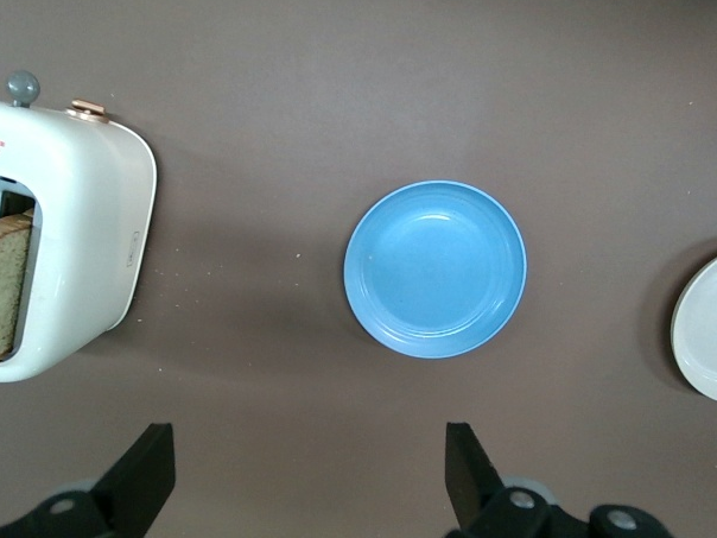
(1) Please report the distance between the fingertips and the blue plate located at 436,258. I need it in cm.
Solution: 37.9 cm
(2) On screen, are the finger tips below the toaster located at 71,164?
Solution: yes
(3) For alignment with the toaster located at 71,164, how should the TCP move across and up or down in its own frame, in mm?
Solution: left 194 mm / up 117 mm
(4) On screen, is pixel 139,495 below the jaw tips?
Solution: yes
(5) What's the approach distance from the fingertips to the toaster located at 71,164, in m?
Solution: 0.193 m
